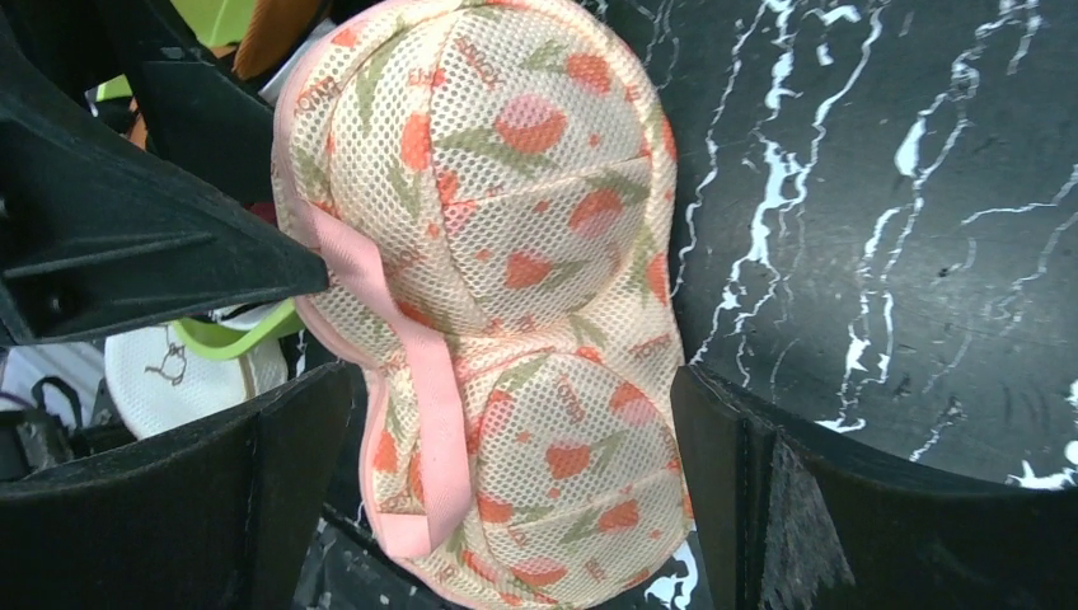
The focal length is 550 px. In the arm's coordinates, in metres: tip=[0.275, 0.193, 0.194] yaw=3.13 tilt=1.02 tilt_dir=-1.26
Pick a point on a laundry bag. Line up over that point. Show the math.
Laundry bag: pixel (509, 254)
Going straight down, the gripper lands at: (623, 362)
Offset right in the image: about -0.028 m
Offset up in the image: about 0.043 m
Image right, in the arm's axes = (cos(yaw), sin(yaw)) = (cos(3.13), sin(3.13)) = (-1.000, 0.012)
Image up, in the arm's axes = (-sin(yaw), cos(yaw)) = (-0.012, -1.000)
Move = offset right * image right + offset up * image up = -0.028 * (-1.000, 0.012) + 0.043 * (-0.012, -1.000) = (0.027, -0.043) m
Goal = tip + move = (0.275, 0.193) + (0.027, -0.043) = (0.302, 0.150) m
Length of the move = sqrt(0.027^2 + (-0.043)^2) = 0.051 m
Lined up before the move (within 0.02 m)? 0.051 >= 0.02, so no
